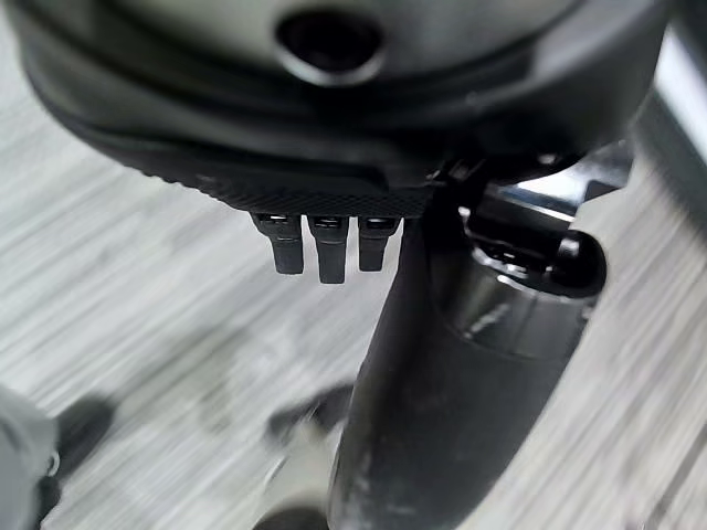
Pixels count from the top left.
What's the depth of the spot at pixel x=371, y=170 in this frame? Close to 0.060 m.
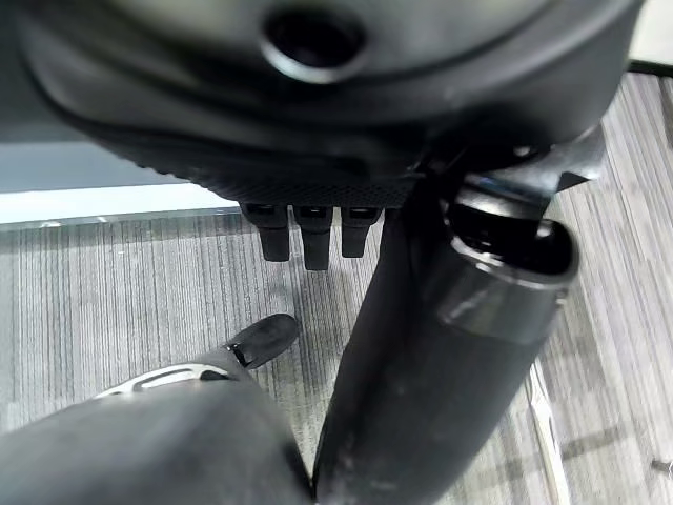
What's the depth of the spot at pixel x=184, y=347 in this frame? Close to 0.543 m.
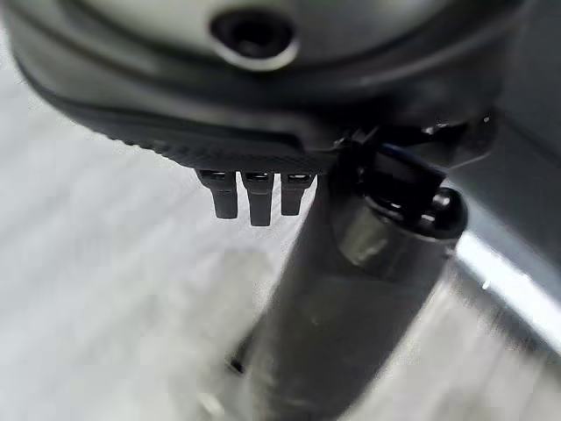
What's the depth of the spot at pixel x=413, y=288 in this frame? Close to 0.066 m.
